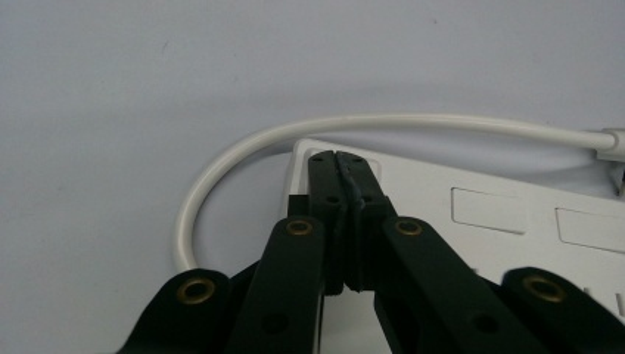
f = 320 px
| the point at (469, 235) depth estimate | 5 inches |
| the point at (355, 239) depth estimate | 3 inches |
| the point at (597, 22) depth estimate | 8 inches |
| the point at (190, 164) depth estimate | 5 inches |
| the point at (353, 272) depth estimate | 3 inches |
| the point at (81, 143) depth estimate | 5 inches |
